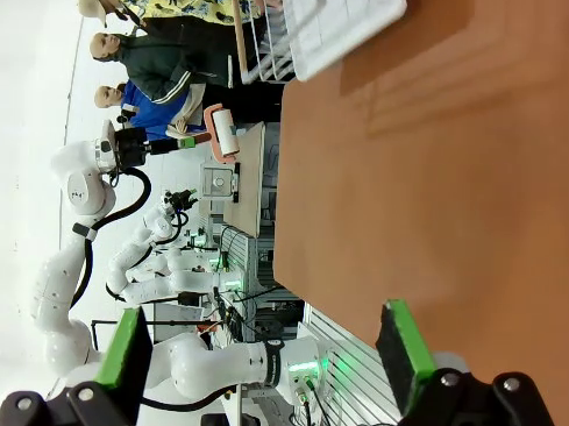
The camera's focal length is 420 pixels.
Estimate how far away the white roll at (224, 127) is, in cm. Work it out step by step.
Physical size ≈ 10.7 cm
Edges: (220, 111), (231, 154)
Size in pixels = √((231 − 220)² + (154 − 111)²) = 44 px
Depth = focal length × physical size ÷ size in pixels = 420 × 10.7 ÷ 44 = 102.1 cm
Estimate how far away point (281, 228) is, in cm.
144.3
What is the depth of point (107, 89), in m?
2.531
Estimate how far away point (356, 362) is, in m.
0.876
